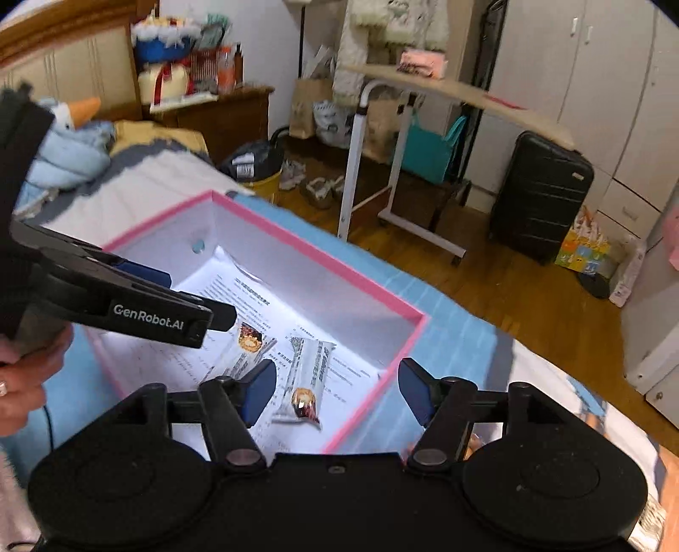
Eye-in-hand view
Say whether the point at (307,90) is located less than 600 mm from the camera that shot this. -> No
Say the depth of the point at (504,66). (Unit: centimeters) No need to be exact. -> 96 cm
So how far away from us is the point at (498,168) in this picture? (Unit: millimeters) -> 1299 mm
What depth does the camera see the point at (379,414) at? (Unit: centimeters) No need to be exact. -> 30 cm
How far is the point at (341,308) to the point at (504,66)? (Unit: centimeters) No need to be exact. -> 140 cm
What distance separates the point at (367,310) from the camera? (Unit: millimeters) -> 291 mm
